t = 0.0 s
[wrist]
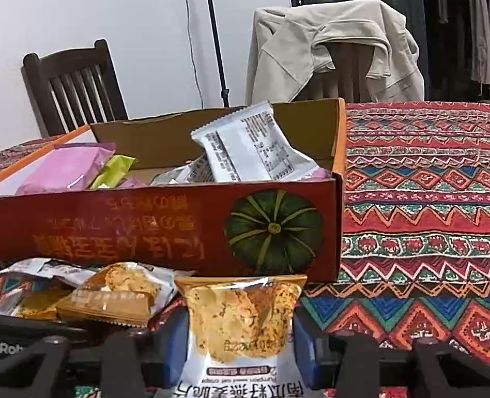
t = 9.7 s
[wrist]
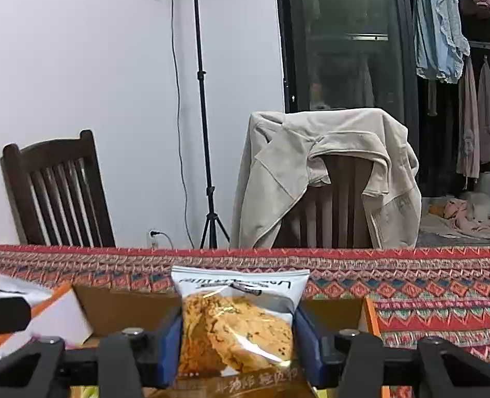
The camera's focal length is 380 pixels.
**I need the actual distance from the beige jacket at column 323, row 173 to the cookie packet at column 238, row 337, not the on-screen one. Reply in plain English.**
Just about 1.057 m.

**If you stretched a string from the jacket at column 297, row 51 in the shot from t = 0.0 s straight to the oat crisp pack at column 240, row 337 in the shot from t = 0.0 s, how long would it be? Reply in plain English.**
approx 1.160 m

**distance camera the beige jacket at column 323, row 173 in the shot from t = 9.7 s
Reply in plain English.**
Estimated at 1.143 m.

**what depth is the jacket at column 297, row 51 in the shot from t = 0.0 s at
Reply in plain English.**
Looks like 1.150 m.

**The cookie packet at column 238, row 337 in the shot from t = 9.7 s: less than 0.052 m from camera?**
No.

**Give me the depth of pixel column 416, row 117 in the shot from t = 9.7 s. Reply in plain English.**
Maybe 1.789 m.

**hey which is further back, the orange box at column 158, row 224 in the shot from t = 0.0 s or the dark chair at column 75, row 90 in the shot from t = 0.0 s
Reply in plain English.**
The dark chair is the more distant one.

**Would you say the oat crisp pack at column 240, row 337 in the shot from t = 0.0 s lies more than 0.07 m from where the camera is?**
Yes.

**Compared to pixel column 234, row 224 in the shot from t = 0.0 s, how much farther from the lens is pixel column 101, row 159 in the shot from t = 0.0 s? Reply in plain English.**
Depth difference is 0.121 m.

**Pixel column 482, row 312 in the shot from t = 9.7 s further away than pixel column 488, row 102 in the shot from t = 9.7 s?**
No.

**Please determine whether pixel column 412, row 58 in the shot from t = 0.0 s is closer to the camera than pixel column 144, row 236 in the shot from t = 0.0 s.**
No.

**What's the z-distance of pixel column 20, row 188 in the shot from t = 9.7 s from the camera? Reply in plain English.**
Pixel column 20, row 188 in the shot from t = 9.7 s sits about 0.856 m away.

